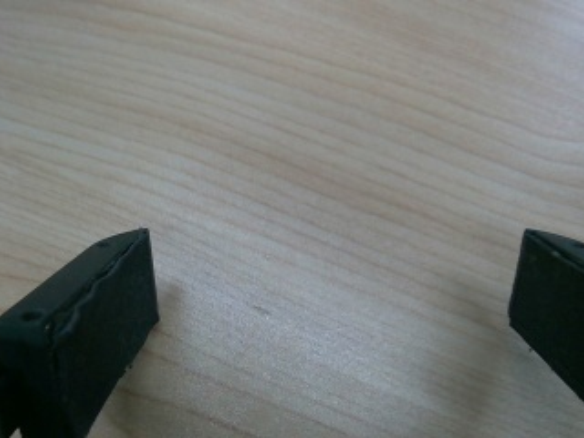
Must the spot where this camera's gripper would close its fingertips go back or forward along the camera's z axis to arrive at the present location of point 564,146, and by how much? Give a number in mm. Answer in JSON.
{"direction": "forward", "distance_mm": 18}

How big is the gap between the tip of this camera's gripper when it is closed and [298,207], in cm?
1.4

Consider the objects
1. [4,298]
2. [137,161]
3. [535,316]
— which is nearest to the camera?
[535,316]

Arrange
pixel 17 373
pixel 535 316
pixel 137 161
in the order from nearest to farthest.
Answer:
pixel 17 373 < pixel 535 316 < pixel 137 161

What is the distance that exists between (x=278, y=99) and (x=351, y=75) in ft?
0.095

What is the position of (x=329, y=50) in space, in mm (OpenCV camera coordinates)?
(14, -63, 147)

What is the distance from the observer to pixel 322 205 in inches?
4.61

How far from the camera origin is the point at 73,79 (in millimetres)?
136

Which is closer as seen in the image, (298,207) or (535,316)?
(535,316)

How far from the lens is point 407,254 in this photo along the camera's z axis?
11.1 cm

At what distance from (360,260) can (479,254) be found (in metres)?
0.034

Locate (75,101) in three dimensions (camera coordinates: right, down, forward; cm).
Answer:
(-7.1, -3.9, 13.1)

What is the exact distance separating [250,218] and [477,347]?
0.227ft

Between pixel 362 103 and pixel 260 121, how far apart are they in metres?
0.036

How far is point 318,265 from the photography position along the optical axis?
4.27 inches

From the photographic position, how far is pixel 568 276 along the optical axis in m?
0.070

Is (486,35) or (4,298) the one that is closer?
(4,298)

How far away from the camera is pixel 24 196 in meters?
0.115

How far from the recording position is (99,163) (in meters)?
0.121

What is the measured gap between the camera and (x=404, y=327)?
102mm

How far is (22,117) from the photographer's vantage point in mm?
127

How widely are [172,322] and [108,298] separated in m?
0.034

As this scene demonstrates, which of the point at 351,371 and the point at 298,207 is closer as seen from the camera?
the point at 351,371

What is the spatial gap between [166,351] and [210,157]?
58mm

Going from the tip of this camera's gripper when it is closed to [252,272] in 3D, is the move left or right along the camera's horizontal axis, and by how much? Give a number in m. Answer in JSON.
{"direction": "left", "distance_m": 0.021}

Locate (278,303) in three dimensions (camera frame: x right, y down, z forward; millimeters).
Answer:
(-3, 22, 103)

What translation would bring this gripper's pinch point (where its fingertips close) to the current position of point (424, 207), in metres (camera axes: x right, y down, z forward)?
(0.029, -0.010, 0.006)
